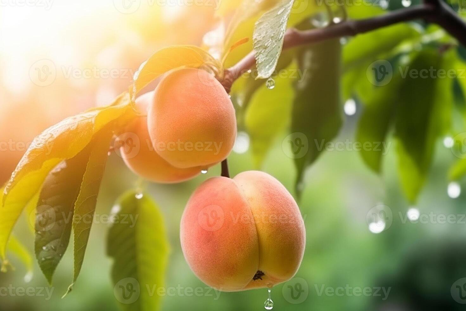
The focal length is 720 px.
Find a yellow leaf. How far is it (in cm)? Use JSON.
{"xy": [171, 63], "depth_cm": 40.3}
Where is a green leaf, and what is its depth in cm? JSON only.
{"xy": [89, 198], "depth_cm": 38.9}
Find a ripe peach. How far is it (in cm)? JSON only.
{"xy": [242, 232], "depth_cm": 38.9}
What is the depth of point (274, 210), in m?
0.399
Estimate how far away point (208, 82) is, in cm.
40.6
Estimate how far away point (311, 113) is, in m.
0.572
